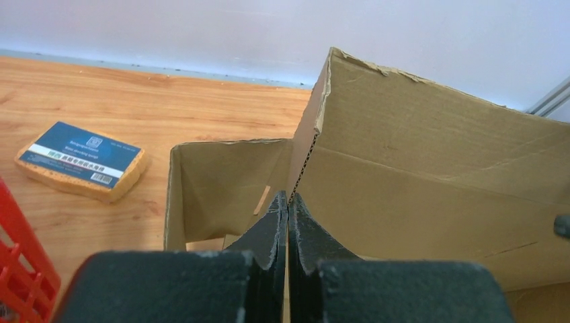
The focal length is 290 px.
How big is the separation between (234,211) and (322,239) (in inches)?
6.40

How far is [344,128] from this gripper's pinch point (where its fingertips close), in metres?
0.050

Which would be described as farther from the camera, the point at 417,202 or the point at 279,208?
the point at 417,202

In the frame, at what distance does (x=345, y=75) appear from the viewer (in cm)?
13.7

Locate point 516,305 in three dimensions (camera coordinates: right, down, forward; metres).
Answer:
(0.249, 0.155, 0.316)

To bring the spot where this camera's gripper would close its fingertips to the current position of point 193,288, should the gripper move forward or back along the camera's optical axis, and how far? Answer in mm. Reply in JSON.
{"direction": "back", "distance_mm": 118}

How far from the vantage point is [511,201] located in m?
0.204

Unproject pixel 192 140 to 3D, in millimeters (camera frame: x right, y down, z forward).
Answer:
(-138, -34, 409)

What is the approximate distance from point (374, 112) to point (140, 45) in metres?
0.454

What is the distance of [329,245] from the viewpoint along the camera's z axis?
8.3cm

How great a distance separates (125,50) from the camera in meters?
0.466

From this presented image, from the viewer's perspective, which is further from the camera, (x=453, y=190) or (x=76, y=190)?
(x=76, y=190)

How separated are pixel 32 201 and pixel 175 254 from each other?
383 mm

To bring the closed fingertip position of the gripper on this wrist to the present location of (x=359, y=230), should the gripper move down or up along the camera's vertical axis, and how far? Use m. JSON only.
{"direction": "down", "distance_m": 0.037}

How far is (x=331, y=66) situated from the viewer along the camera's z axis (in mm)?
133

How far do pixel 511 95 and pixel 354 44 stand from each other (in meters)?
0.454

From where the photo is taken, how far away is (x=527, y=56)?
595mm

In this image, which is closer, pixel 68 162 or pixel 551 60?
pixel 68 162

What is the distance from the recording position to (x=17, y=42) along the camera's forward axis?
0.433m

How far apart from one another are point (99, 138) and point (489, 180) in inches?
15.22

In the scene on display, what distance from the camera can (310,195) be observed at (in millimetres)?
203

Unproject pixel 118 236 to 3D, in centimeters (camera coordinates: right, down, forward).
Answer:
(-18.5, 7.8, 31.1)

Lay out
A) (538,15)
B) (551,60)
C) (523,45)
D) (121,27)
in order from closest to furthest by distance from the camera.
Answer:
(121,27)
(538,15)
(523,45)
(551,60)

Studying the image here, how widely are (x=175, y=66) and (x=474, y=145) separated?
1.579ft

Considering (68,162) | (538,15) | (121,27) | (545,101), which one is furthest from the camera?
(545,101)

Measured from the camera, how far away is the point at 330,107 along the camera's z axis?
150mm

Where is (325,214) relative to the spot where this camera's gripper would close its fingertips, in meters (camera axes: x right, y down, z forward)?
(0.028, 0.021, 0.072)
